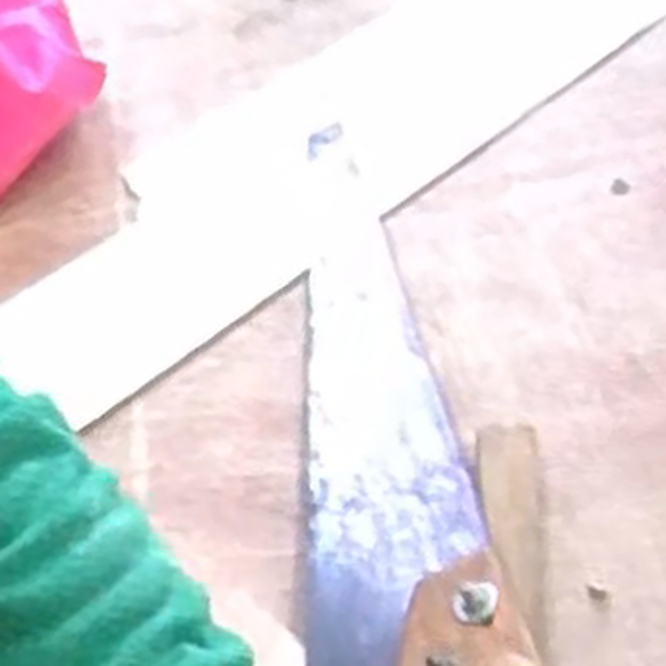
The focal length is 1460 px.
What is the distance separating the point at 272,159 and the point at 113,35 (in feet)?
0.737

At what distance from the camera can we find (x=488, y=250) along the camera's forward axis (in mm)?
862

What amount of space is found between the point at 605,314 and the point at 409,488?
18.7 centimetres

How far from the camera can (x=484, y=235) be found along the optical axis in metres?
0.870

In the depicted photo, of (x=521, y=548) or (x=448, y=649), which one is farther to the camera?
(x=521, y=548)

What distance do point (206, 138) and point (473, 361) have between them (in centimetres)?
28.4

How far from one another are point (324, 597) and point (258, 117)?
415mm

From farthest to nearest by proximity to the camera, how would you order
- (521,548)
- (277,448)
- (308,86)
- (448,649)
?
(308,86)
(277,448)
(521,548)
(448,649)

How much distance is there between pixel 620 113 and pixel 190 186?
0.293 metres

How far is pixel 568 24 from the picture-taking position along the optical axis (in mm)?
1047

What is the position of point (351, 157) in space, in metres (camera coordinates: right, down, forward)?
(0.012, -0.114, 0.943)

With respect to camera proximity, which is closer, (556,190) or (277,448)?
(277,448)

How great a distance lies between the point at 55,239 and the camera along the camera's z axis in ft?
3.023

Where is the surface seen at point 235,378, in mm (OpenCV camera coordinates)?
(-54, 25, 814)

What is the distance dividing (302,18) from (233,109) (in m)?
0.127

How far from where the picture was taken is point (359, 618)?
651mm

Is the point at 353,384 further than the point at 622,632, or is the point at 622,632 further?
the point at 353,384

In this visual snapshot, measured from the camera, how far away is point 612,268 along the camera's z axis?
0.849m

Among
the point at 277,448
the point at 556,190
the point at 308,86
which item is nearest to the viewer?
the point at 277,448

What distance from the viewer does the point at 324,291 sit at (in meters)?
0.854

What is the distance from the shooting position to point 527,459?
72.2 centimetres

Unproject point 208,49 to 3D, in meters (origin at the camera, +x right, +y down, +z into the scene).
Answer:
(-0.092, -0.210, 1.079)

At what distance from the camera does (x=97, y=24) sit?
3.690ft
